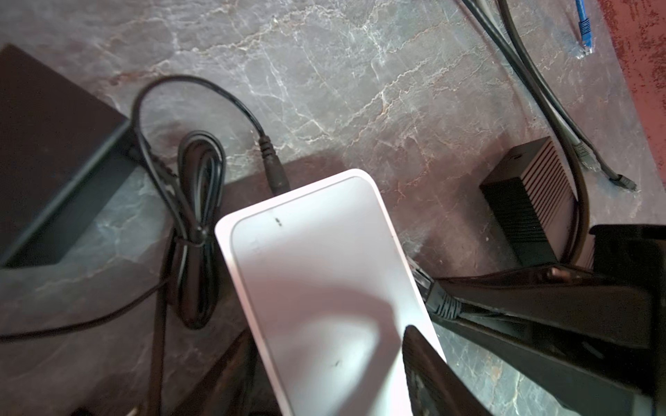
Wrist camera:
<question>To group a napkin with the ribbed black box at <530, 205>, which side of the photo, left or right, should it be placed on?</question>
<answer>right</answer>
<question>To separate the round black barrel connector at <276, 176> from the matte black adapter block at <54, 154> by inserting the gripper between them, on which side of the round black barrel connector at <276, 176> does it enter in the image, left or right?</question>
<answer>left</answer>
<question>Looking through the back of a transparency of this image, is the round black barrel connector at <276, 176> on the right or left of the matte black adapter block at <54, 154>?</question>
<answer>left</answer>
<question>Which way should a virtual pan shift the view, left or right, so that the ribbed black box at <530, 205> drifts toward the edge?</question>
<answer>left</answer>
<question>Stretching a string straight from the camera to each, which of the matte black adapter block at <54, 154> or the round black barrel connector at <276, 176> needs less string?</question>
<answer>the matte black adapter block</answer>
